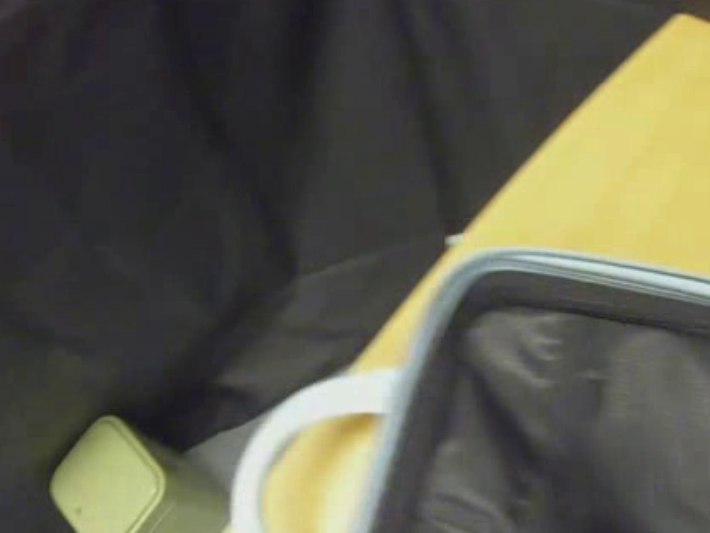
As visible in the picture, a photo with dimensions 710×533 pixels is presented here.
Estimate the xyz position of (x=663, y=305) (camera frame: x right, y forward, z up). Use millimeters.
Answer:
(151, 237, -18)

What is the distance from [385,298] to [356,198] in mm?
236

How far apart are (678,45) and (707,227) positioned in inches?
12.42

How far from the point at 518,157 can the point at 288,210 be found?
39.5 cm

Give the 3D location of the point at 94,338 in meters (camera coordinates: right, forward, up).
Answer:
(-0.342, 0.647, -0.088)

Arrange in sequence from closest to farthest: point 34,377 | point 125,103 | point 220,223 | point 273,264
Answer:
1. point 125,103
2. point 34,377
3. point 220,223
4. point 273,264

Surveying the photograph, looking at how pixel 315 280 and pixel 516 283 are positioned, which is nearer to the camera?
pixel 516 283

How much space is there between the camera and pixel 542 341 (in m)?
0.259

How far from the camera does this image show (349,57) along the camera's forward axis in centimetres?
71.2

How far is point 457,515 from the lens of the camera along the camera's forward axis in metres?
0.212

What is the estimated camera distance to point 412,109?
2.709 ft

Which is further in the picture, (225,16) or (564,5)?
(564,5)

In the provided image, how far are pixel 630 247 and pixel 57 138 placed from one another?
1.709 ft

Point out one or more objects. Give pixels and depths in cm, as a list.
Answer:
- suitcase [593, 530]: 19.4 cm
- pale green box [125, 496]: 70.6 cm

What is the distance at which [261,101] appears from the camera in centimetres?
65.9

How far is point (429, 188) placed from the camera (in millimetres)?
922

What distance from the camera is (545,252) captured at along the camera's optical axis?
0.258m

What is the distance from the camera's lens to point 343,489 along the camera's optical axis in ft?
0.839
